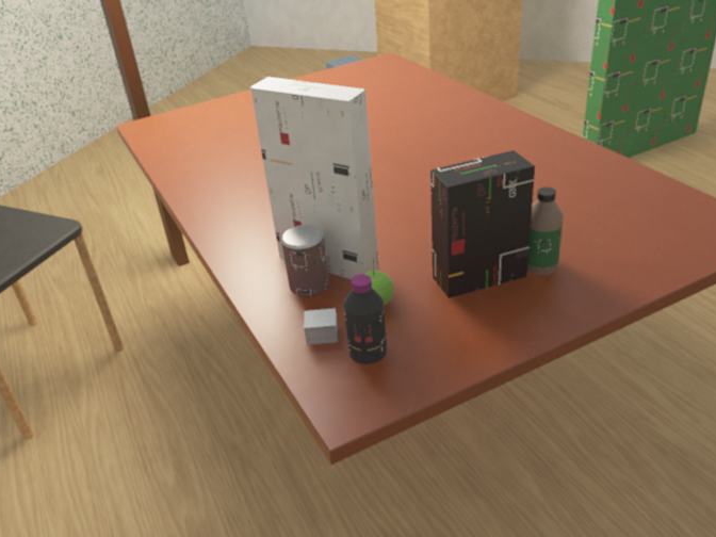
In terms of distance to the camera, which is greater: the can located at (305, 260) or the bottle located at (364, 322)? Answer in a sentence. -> That's the can.
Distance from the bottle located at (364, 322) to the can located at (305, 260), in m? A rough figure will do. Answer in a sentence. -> The distance is about 0.21 meters.
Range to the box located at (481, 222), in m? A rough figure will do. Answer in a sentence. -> Its depth is about 1.12 meters.
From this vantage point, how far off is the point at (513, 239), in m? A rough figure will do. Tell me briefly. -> Estimated at 1.16 meters.
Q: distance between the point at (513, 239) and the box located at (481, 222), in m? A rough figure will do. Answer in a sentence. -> My estimate is 0.08 meters.
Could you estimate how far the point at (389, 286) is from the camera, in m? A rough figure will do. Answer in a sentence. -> The point at (389, 286) sits about 1.15 meters away.
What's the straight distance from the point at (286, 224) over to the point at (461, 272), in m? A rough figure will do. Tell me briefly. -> Estimated: 0.34 meters.
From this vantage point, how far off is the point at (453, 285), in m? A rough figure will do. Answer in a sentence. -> The point at (453, 285) sits about 1.17 meters away.
